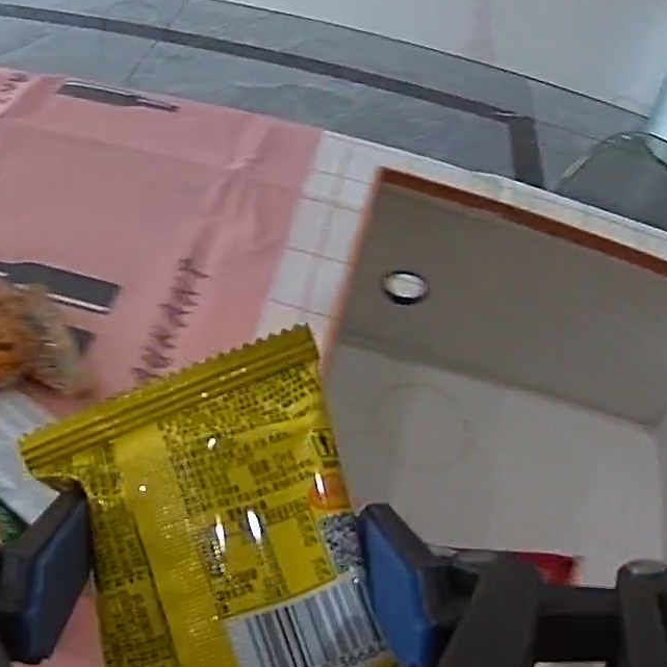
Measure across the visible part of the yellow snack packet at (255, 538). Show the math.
Physical size ≈ 4.5 cm
Edge pixels: (97, 577), (353, 515)
Size in pixels = sqrt((353 - 97)^2 + (577 - 515)^2) = 263 px
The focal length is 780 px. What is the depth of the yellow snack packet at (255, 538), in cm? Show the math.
Distance = focal length * physical size / size in pixels = 780 * 4.5 / 263 = 13.3 cm
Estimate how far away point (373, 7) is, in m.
1.607
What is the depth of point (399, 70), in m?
1.559
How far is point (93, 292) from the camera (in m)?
0.447
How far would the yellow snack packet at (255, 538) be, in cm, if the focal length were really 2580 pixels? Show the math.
Distance = focal length * physical size / size in pixels = 2580 * 4.5 / 263 = 44.1 cm
